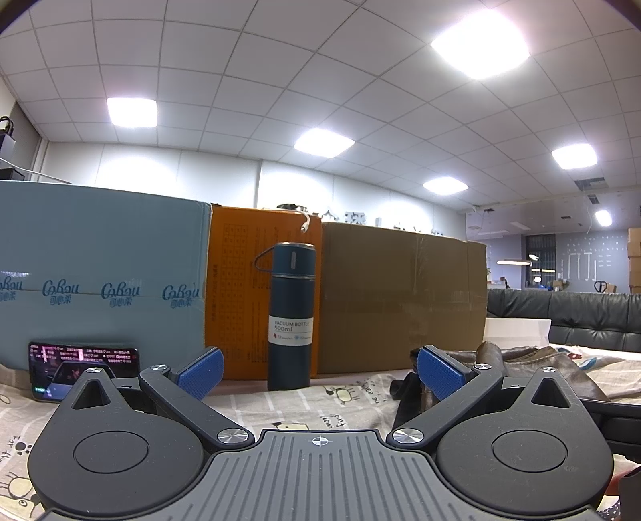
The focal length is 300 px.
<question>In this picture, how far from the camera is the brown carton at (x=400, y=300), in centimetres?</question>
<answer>53.9 cm</answer>
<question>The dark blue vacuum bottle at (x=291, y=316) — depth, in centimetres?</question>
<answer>40.0 cm</answer>
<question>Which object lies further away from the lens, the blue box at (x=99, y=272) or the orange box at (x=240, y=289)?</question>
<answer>The orange box</answer>
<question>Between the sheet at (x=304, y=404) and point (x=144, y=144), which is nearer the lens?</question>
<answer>The sheet at (x=304, y=404)</answer>
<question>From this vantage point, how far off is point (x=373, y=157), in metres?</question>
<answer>3.792 m</answer>
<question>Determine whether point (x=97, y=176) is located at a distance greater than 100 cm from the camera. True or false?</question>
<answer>True</answer>
